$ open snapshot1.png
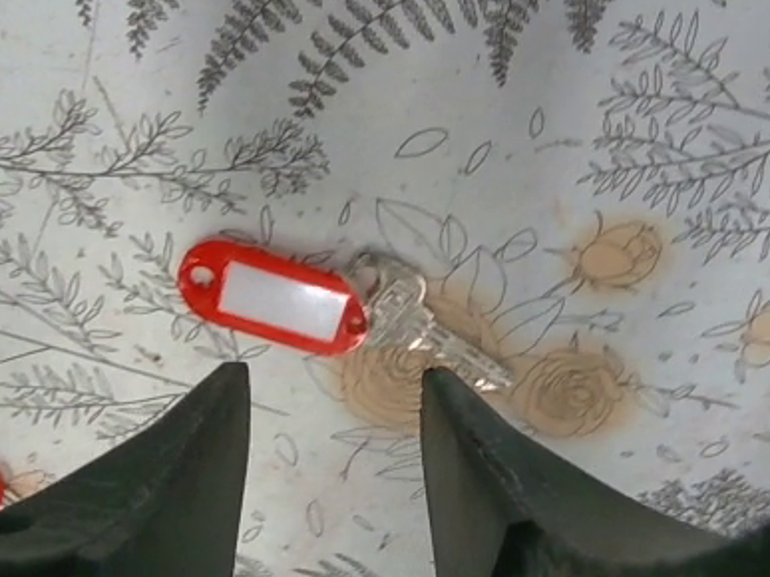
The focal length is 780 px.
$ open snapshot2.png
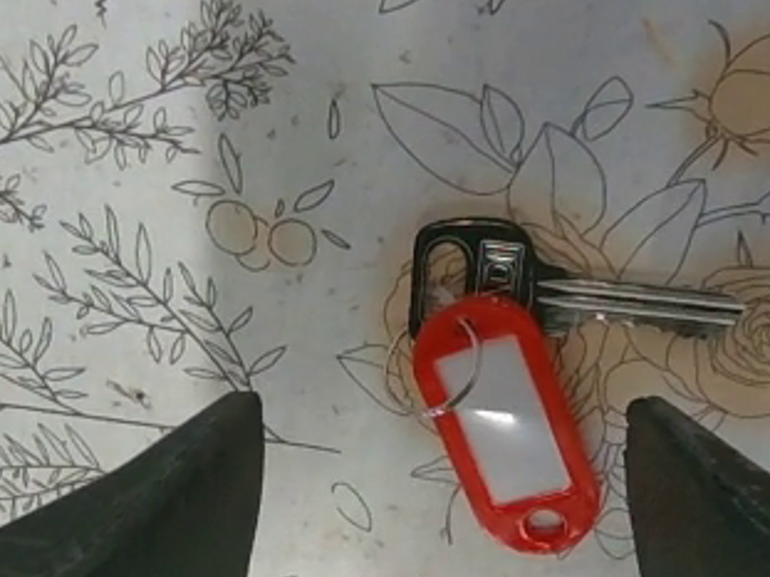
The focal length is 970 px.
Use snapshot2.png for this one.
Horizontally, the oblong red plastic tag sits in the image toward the right.
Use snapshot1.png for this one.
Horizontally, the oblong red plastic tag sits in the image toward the left.
